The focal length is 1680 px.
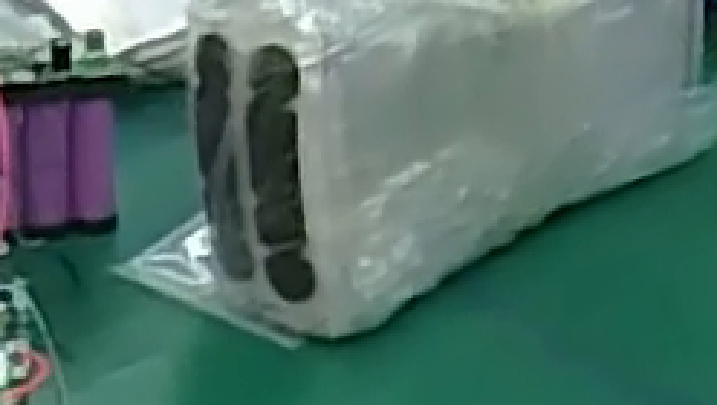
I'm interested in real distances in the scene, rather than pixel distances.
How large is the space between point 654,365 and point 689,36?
0.172 meters

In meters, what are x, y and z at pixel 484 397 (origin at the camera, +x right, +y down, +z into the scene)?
(0.058, 0.090, 0.779)

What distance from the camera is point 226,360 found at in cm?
71.4

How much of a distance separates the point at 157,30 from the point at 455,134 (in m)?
0.259

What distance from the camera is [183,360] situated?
0.706 m

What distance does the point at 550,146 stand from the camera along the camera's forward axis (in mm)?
806

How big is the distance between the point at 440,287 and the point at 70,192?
0.590 ft

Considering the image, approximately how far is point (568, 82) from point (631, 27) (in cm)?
5.0

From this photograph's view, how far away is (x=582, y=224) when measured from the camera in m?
0.845

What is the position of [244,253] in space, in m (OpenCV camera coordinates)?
(-0.050, 0.022, 0.731)

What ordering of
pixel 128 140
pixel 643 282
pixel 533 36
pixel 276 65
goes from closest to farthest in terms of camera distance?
pixel 276 65, pixel 533 36, pixel 643 282, pixel 128 140

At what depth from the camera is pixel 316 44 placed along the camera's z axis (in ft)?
2.241

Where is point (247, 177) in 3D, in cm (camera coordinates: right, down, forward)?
(-4.8, -1.1, 71.7)

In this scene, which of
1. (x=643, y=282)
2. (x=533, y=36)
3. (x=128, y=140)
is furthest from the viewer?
(x=128, y=140)

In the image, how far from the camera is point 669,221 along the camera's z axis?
885mm

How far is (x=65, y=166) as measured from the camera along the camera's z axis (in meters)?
0.784

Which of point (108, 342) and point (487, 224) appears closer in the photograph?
point (108, 342)

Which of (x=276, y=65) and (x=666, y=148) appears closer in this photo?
(x=276, y=65)

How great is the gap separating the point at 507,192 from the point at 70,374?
228 mm

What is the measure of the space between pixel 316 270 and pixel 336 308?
19 millimetres

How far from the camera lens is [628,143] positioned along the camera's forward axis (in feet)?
2.793

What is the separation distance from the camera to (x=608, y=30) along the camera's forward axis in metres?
0.813
